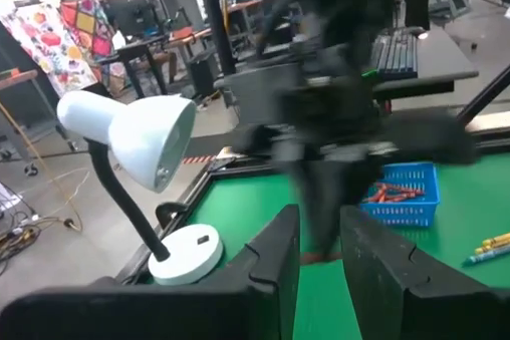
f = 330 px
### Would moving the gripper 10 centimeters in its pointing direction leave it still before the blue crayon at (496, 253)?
yes

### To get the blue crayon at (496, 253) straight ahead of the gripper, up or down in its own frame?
down

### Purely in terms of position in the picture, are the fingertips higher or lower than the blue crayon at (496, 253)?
higher

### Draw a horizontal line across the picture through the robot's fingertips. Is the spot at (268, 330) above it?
no

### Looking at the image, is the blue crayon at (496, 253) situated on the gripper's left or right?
right

